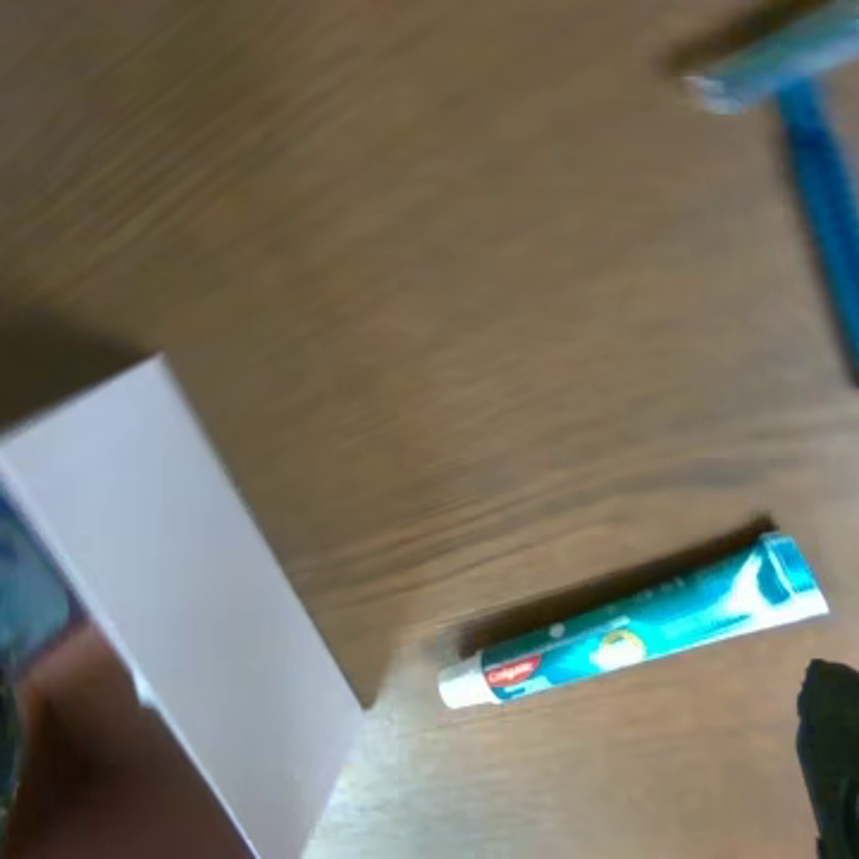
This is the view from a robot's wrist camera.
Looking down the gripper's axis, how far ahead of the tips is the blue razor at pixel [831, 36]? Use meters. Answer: ~0.146 meters
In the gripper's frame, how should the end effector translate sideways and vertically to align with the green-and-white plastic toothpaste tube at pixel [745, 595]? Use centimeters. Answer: 12.1 centimeters to the right, 9.1 centimeters down
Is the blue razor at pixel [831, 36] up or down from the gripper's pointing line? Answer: up
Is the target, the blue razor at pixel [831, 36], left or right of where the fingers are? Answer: right
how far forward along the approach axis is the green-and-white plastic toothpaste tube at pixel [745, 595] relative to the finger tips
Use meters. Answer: ~0.146 meters
